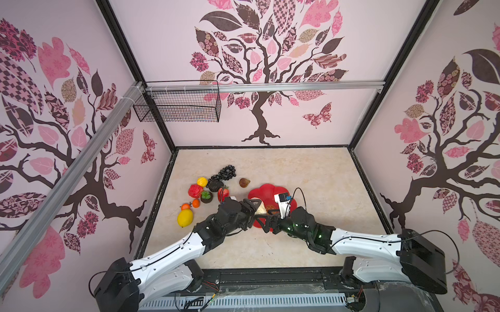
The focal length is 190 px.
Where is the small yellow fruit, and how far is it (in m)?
(202, 181), 1.011 m
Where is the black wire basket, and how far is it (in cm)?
(154, 106), 100.2 cm
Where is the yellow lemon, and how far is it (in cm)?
(185, 217), 88.8 cm
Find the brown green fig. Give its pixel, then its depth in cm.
(243, 182), 101.6 cm
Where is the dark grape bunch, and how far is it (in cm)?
(228, 172), 105.8 cm
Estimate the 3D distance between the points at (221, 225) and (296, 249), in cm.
42.5
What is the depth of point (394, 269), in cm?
50.8
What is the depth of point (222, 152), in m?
1.22
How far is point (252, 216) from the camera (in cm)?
69.0
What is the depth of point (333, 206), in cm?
96.9
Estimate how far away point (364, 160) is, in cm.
117.5
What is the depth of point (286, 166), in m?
1.14
